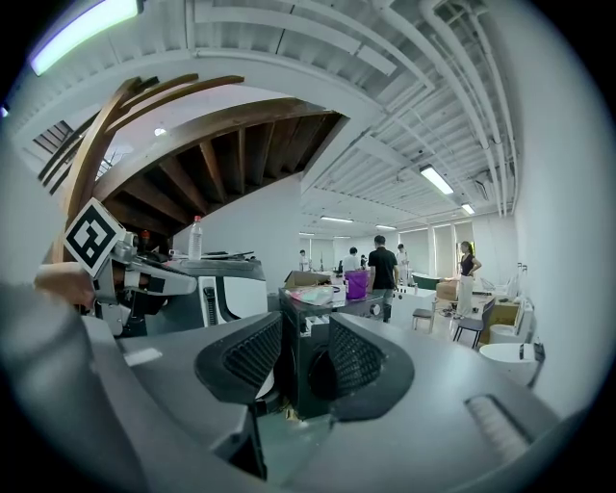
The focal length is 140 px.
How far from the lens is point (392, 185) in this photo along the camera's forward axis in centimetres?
268.6

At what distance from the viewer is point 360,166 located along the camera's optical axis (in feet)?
7.147

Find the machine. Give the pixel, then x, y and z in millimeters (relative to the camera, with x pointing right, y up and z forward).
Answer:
[300, 361], at (-33, -599, 610)

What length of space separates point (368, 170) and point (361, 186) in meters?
0.602

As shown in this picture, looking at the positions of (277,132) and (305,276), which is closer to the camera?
(277,132)

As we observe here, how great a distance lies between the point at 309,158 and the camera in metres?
1.985

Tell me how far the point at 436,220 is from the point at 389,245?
75.54 inches

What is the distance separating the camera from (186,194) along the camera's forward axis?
1.066 meters

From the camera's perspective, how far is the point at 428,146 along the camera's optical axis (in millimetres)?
1206

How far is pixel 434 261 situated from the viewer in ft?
13.553

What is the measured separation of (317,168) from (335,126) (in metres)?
0.702

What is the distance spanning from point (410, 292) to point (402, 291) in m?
0.182

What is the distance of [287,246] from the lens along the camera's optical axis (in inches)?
83.32

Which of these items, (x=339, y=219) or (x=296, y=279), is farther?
(x=339, y=219)

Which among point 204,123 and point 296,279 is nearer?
point 204,123

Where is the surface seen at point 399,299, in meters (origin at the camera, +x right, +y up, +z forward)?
(2.077, -1.299, 2.823)

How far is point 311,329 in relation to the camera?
0.523 meters

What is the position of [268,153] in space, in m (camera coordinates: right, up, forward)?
(-0.437, 0.987, 1.449)
